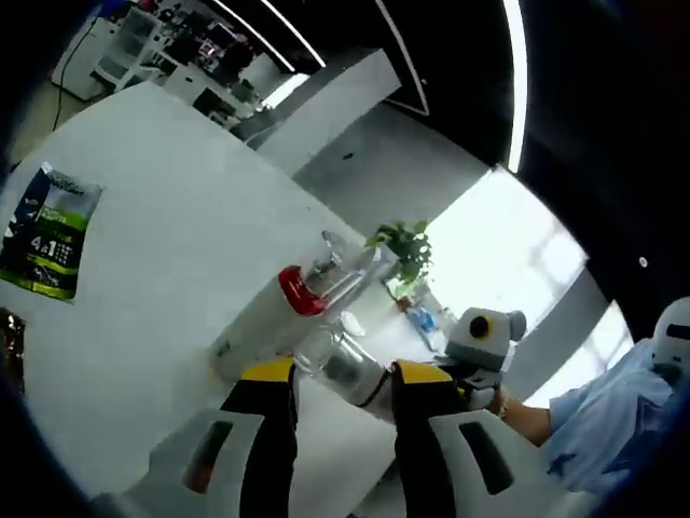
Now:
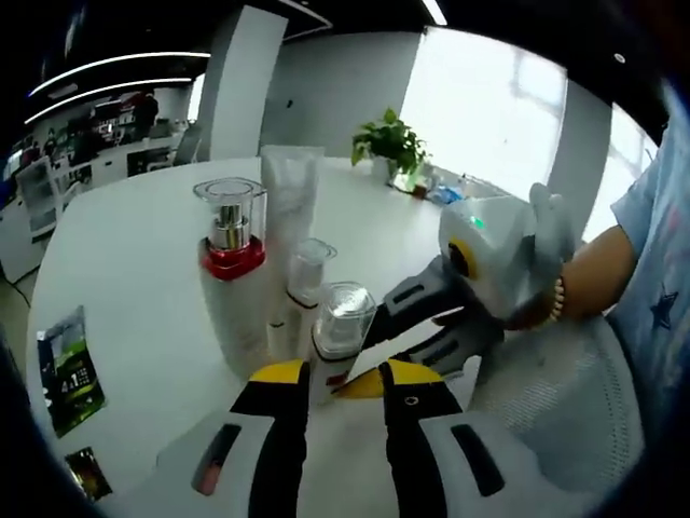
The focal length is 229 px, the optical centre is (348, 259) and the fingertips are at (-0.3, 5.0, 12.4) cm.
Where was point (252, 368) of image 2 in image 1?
[244, 368]
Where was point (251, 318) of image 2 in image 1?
[270, 344]
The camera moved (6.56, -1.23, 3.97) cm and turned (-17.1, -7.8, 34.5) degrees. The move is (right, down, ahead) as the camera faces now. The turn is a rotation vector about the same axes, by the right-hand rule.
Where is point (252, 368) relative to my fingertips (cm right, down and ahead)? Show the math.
In image 1: (244, 368)
Lens distortion: too large to triangulate
Depth ≈ 16.8 cm
Right of the camera ≈ -8.3 cm
Down from the camera ≈ 9.4 cm
From the fingertips = (right, down, depth) − fingertips = (-8.3, 9.4, 16.8) − (-0.3, 5.0, 12.4) = (-8.0, 4.4, 4.4) cm
Between the fingers? no
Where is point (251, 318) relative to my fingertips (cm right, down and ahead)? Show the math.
In image 1: (270, 344)
Lens distortion: too large to triangulate
Depth ≈ 14.3 cm
Right of the camera ≈ -6.7 cm
Down from the camera ≈ 4.1 cm
From the fingertips = (right, down, depth) − fingertips = (-6.7, 4.1, 14.3) − (-0.3, 5.0, 12.4) = (-6.4, -0.9, 1.9) cm
Between the fingers? no
